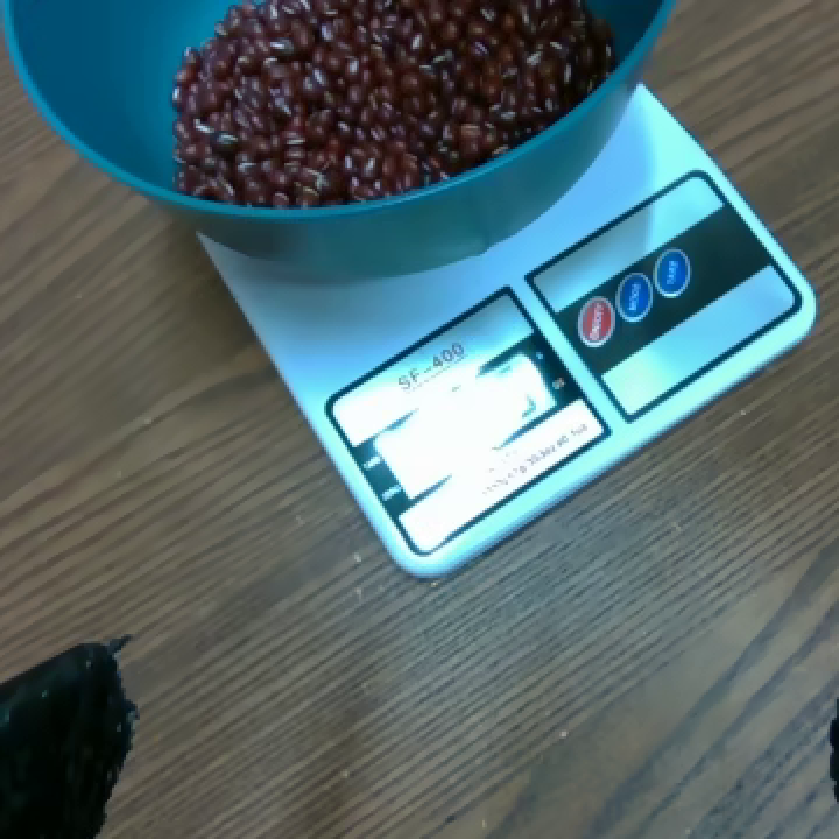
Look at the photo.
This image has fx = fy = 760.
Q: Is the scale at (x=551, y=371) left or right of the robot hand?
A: right
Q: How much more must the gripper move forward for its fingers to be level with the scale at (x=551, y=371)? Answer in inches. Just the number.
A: 5.6
